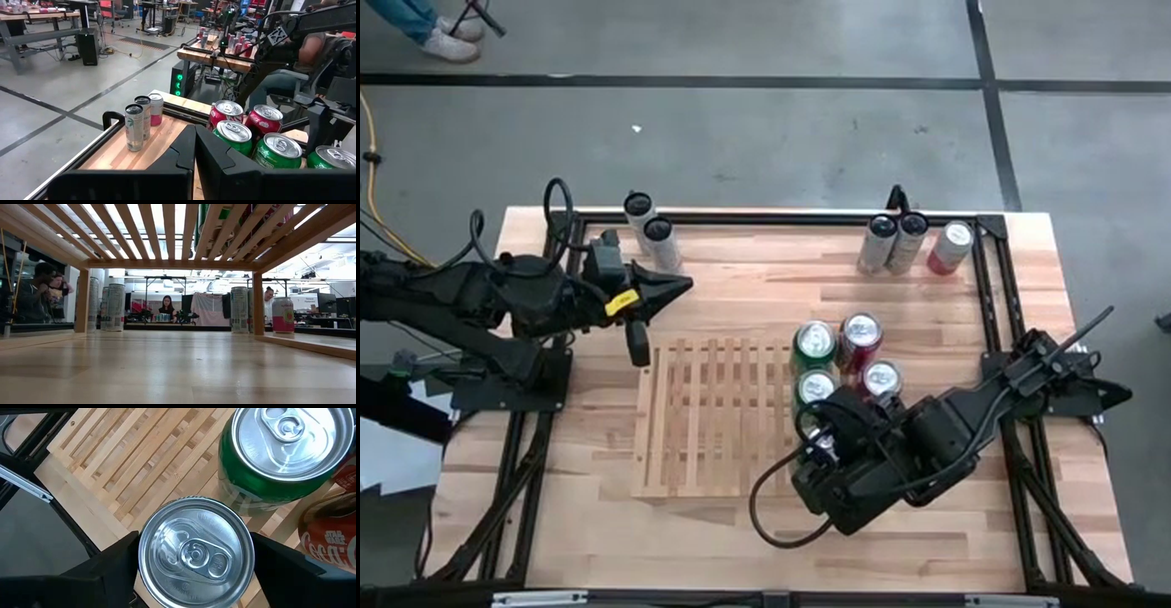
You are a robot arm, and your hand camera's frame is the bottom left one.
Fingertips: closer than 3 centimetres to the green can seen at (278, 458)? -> no
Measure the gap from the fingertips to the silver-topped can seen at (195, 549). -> roughly 2.2 centimetres
